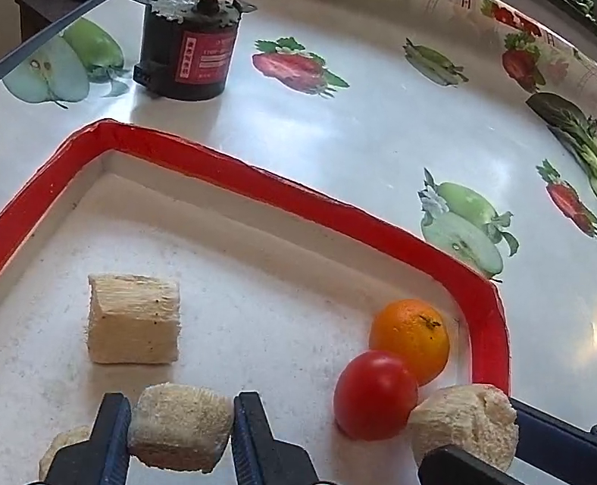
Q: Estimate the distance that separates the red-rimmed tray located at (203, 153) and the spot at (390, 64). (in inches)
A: ~11.3 inches.
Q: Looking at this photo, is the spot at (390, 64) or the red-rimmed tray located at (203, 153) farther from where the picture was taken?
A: The spot at (390, 64).
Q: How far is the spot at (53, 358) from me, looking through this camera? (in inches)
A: ~5.7 inches.
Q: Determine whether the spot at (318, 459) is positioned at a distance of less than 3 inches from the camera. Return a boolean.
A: False
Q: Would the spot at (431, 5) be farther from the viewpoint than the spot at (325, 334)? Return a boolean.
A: True
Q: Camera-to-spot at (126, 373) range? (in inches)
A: ~5.9 inches.
